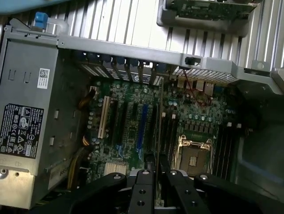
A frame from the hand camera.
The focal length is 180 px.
What distance is the spot at [262, 148] from the camera at? Answer in a sentence. -> From the viewpoint of this photo, the spot at [262, 148] is 0.297 meters away.
Is the spot at [170, 16] less than 0.9 meters away from where the picture was taken? Yes or no? -> yes
What's the depth to the socket at pixel [195, 153]? Answer in a sentence. -> The depth at the socket at pixel [195, 153] is 0.363 meters.
